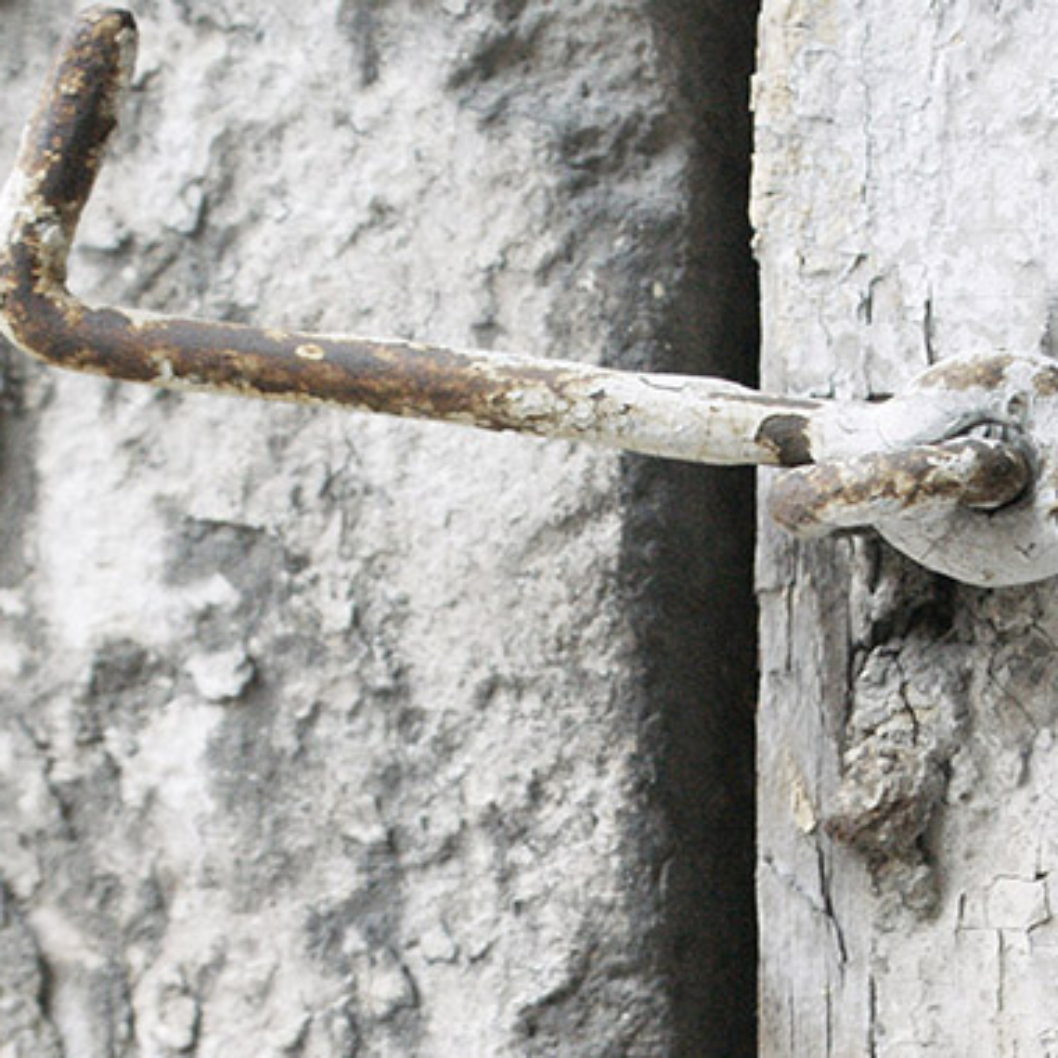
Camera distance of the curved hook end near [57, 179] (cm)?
24.1 centimeters
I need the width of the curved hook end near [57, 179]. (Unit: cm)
0.7 centimeters
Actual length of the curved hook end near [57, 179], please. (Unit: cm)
3.1 centimeters
